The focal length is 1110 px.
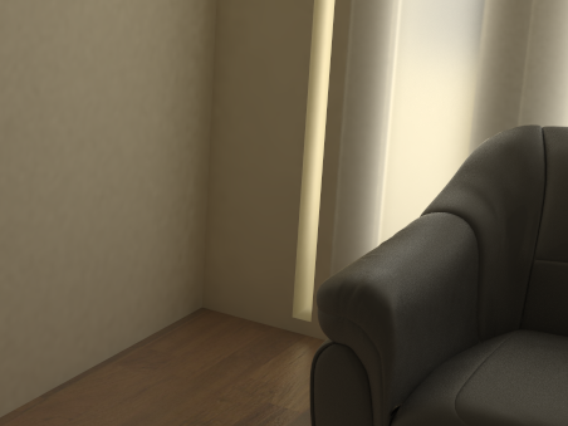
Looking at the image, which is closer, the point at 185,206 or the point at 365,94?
the point at 365,94

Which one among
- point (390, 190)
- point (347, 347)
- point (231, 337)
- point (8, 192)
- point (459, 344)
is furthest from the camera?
point (231, 337)

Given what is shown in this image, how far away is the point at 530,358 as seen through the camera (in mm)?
2484

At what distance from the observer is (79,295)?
3267 millimetres

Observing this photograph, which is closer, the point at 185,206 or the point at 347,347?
the point at 347,347

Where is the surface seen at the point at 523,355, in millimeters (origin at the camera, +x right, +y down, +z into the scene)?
(543, 323, 2506)

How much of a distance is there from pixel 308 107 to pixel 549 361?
133 cm

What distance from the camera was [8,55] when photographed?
281 cm

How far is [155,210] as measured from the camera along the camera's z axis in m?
3.51

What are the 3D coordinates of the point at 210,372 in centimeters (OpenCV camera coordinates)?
(-22, 48, 339)

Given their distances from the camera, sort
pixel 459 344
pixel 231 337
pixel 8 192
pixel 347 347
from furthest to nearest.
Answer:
pixel 231 337, pixel 8 192, pixel 459 344, pixel 347 347

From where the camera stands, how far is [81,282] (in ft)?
10.7

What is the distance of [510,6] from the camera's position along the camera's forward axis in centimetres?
307

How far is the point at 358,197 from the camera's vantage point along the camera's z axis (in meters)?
3.45

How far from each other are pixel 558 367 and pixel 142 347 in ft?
4.99

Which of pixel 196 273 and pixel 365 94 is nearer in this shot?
pixel 365 94

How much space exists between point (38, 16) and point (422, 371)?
1318mm

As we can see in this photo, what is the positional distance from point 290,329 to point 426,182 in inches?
28.9

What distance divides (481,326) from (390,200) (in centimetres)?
73

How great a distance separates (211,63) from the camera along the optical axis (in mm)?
3617

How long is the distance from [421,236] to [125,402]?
3.44ft

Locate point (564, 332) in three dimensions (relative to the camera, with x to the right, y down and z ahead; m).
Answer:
(0.70, 0.30, 2.75)

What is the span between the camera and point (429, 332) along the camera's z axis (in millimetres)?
2477
